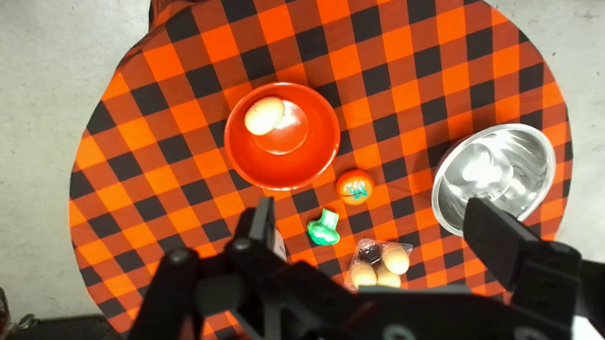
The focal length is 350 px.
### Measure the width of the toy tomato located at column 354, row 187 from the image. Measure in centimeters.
5.9 centimeters

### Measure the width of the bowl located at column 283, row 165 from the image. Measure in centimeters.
16.6 centimeters

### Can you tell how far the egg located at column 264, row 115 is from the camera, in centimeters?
Its depth is about 49.1 centimeters.

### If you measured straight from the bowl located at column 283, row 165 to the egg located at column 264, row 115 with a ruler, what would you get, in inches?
That's roughly 3.8 inches.

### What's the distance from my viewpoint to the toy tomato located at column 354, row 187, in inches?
Roughly 22.0 inches.

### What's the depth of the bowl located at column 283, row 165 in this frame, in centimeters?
Somewhere near 55.5 centimeters.

